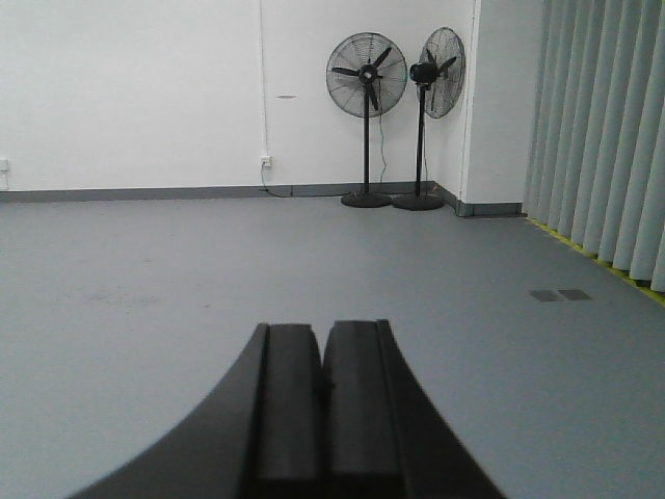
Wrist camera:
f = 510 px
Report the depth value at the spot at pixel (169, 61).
around 3.88 m

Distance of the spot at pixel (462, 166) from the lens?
around 3.48 m

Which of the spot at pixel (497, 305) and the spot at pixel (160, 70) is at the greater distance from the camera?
the spot at pixel (160, 70)

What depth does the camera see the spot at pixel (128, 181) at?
around 4.13 m

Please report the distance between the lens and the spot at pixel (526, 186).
around 3.44 m

